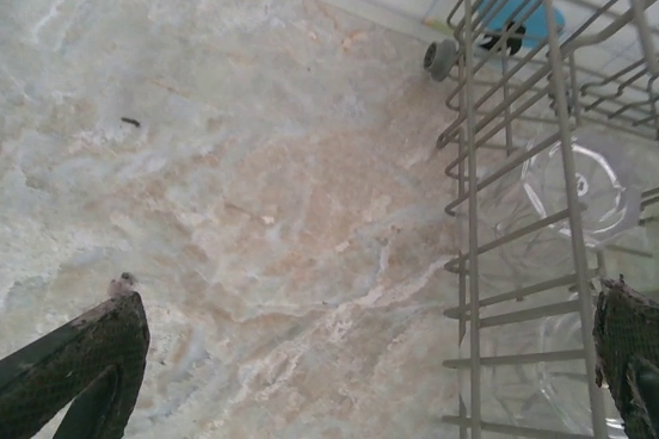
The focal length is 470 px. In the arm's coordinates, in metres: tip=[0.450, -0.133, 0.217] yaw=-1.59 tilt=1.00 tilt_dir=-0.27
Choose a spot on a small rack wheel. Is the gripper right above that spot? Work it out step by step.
Small rack wheel: at (438, 57)
Where the gripper would land: (244, 369)
Offset right in the image ≈ 0.128 m
Offset up in the image ≈ 0.234 m
Image right, in the arm's axes = (cos(yaw), sin(yaw)) = (cos(-1.59), sin(-1.59)) = (-0.019, -1.000)
Image up, in the arm's axes = (-sin(yaw), cos(yaw)) = (1.000, -0.019)
Move = offset right × image right + offset up × image up = 0.128 × (-0.019, -1.000) + 0.234 × (1.000, -0.019) = (0.232, -0.132) m
Goal = tip + move = (0.450, -0.133) + (0.232, -0.132) = (0.682, -0.265) m
Length of the move = √(0.232² + (-0.132)²) = 0.267 m
Lined up (within 0.02 m)? 0.267 ≥ 0.02, so no
